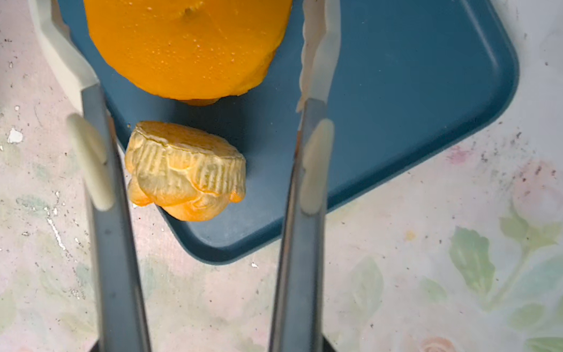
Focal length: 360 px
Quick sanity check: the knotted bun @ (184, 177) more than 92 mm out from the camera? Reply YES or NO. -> YES.
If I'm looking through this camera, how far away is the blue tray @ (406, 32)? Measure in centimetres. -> 27.2
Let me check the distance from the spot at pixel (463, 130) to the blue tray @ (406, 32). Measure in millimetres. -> 75
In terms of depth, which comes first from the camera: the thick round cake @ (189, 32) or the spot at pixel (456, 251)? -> thick round cake @ (189, 32)
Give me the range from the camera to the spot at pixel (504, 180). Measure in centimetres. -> 30.3
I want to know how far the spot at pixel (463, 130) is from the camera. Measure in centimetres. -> 28.4
